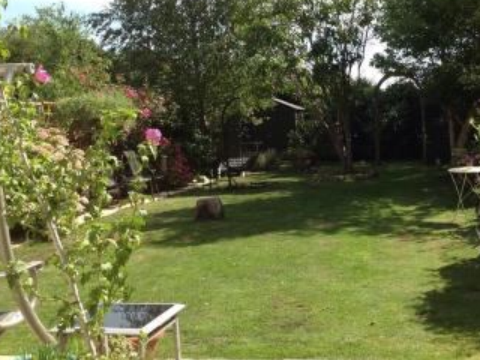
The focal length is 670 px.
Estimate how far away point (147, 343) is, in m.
3.42
